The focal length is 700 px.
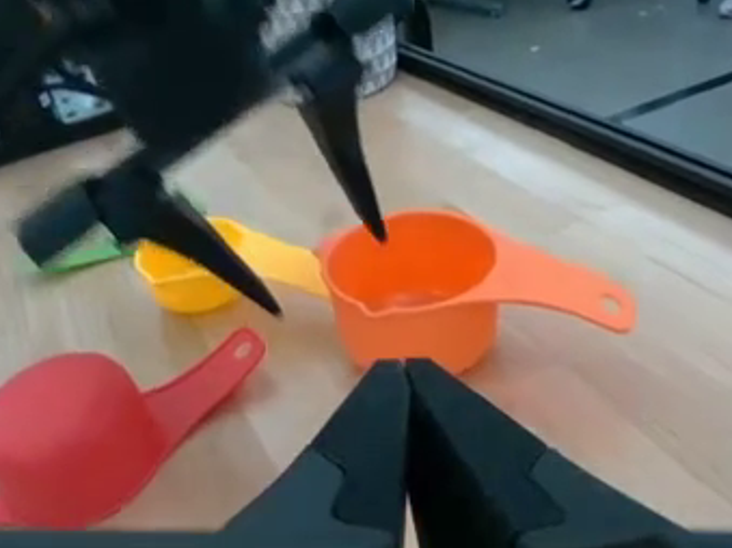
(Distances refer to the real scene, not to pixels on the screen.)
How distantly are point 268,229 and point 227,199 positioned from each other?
65 mm

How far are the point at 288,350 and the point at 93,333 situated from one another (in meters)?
0.124

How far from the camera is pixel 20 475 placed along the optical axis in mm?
276

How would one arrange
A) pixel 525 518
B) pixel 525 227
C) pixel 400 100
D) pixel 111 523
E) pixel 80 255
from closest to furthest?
pixel 525 518, pixel 111 523, pixel 525 227, pixel 80 255, pixel 400 100

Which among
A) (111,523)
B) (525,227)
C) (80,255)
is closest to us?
(111,523)

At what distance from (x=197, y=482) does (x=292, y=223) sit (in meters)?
0.219

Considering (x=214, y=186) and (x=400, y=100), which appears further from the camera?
(x=400, y=100)

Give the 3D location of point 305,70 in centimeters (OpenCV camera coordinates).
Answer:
(-2.4, -8.1, 27.7)

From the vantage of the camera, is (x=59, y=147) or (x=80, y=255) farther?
(x=59, y=147)

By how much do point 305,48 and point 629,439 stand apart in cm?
20.8

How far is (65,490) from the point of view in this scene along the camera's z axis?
281 millimetres

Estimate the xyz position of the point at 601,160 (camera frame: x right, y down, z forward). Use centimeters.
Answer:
(16.2, -7.9, 49.2)

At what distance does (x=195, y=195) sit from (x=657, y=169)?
33.0 cm

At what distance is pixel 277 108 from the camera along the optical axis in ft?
2.195

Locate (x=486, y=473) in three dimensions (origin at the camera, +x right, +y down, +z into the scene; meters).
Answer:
(0.012, 0.019, 0.069)

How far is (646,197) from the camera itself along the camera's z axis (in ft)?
1.459

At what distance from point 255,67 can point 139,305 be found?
0.215 meters

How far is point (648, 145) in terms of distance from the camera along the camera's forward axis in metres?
0.467

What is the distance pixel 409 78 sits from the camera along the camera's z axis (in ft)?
2.239

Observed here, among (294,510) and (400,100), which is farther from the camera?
(400,100)

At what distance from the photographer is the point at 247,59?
0.253m

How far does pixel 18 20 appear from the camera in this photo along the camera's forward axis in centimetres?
24.3

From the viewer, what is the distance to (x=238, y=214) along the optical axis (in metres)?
0.500
